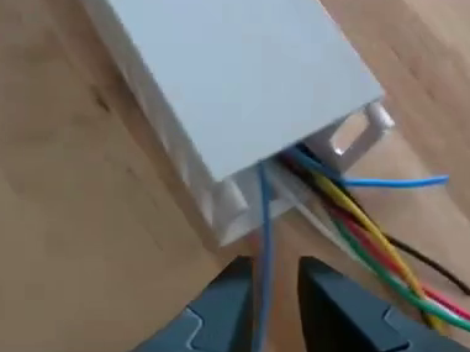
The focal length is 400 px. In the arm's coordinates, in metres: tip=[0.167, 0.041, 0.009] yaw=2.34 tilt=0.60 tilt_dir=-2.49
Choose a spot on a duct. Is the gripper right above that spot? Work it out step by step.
Duct: pixel (242, 84)
Going straight down, the gripper lands at: (266, 281)
Gap right in the picture ~ -0.012 m
Gap up in the picture ~ 0.052 m
Picture right, in the arm's axes = (cos(yaw), sin(yaw)) = (cos(2.34), sin(2.34)) = (-0.696, 0.718)
Picture up, in the arm's axes = (-sin(yaw), cos(yaw)) = (-0.718, -0.696)
Move = gap right * picture right + gap up * picture up = -0.012 * (-0.696, 0.718) + 0.052 * (-0.718, -0.696) = (-0.029, -0.045) m
Target = tip + move = (0.167, 0.041) + (-0.029, -0.045) = (0.138, -0.004) m
Distance to move = sqrt((-0.029)**2 + (-0.045)**2) = 0.054 m
Lined up (within 0.02 m)? 0.054 >= 0.02, so no
